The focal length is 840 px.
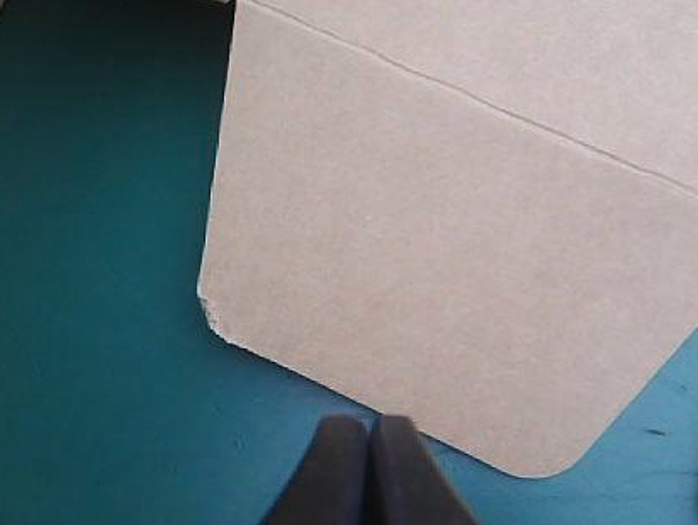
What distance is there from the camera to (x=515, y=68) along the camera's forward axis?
0.874 ft

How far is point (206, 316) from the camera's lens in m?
0.267

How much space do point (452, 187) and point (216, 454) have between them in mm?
109

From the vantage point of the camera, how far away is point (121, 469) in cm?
25.8

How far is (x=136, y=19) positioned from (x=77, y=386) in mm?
129

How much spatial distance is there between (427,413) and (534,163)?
3.29 inches

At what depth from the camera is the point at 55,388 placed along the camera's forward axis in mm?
267

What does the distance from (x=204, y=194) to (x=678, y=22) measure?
0.536 ft

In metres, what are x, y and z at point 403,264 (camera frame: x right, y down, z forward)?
(0.017, 0.001, 0.260)

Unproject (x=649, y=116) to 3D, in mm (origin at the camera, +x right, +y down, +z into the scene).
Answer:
(94, -46, 261)

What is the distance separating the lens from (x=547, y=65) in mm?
266

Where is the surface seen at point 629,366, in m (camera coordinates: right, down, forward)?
(0.083, 0.031, 0.249)

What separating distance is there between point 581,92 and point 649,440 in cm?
10.8

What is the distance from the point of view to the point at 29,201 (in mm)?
284

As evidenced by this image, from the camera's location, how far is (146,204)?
0.916ft

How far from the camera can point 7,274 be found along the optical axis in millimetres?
278

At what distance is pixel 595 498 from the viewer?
0.794 feet

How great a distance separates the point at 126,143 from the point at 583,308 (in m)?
0.159
